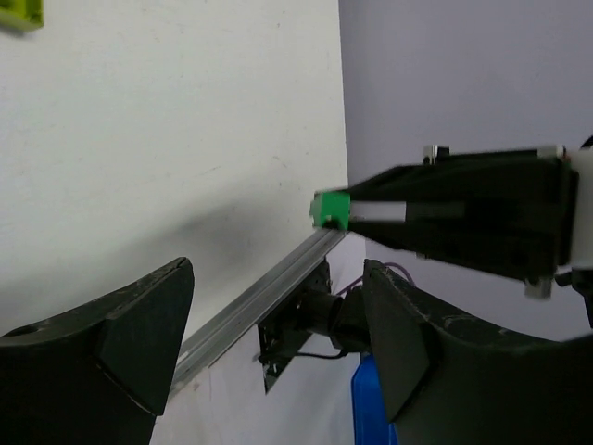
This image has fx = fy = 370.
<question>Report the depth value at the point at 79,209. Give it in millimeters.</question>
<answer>Approximately 262 millimeters.</answer>
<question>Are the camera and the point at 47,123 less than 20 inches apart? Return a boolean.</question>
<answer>True</answer>
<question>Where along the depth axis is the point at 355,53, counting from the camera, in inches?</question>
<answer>Approximately 25.6 inches.</answer>
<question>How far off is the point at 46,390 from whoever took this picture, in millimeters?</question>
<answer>Approximately 62 millimeters.</answer>
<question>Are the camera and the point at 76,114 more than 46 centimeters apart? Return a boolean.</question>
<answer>False</answer>
